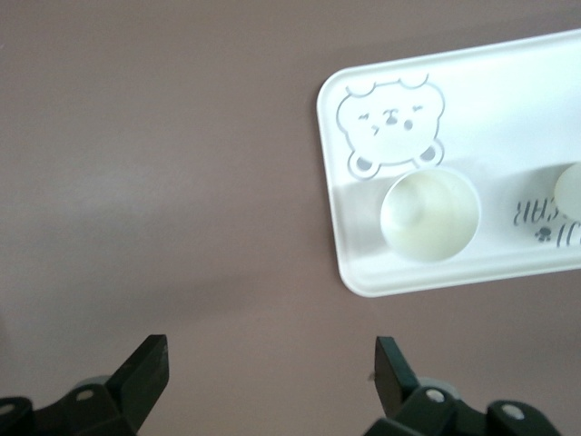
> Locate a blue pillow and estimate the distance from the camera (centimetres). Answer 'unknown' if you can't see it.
unknown
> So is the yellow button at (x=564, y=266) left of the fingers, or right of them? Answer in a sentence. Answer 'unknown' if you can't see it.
unknown
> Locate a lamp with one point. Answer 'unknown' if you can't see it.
unknown
